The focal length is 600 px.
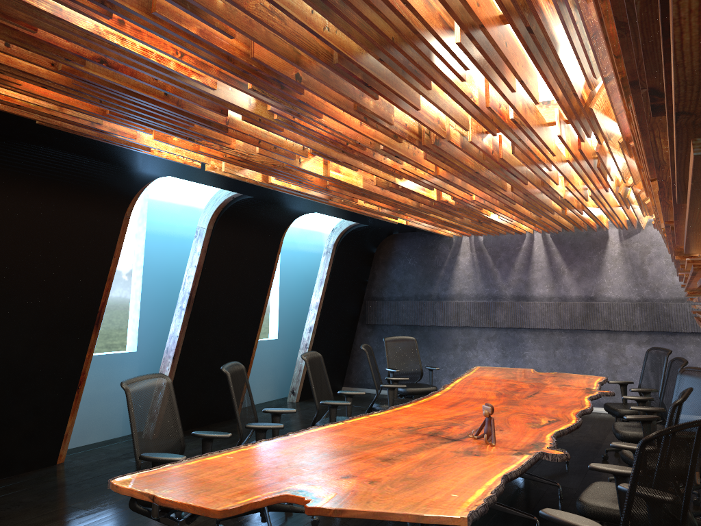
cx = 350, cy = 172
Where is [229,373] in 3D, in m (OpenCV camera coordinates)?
(-0.99, 1.64, 4.89)

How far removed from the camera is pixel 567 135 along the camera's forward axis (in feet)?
15.2

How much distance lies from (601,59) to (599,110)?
1.20 metres

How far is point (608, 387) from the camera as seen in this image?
31.8 ft

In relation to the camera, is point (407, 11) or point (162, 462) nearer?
point (407, 11)

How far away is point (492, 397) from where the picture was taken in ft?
19.3

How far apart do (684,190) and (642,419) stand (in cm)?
430

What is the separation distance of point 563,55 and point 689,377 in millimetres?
3409

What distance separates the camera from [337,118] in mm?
3975

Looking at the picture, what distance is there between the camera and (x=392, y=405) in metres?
6.75

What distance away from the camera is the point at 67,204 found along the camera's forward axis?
602 centimetres

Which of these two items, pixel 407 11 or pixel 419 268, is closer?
pixel 407 11

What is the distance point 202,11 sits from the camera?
257 cm

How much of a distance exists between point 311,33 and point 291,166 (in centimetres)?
262

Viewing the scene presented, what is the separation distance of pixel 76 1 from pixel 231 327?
682cm

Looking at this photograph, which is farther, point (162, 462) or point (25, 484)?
point (25, 484)

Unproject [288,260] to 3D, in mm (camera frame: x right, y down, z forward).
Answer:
(-1189, 1682, 11520)

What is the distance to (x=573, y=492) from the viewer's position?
558 centimetres

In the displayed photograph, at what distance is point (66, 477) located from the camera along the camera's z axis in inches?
235

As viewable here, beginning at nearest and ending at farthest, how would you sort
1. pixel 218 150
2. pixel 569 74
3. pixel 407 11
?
1. pixel 407 11
2. pixel 569 74
3. pixel 218 150

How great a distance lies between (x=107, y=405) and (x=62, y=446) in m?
1.15

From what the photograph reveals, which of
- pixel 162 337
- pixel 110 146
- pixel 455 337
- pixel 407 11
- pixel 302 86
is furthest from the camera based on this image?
pixel 455 337

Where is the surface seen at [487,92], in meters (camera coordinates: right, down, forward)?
(0.85, -0.50, 3.74)
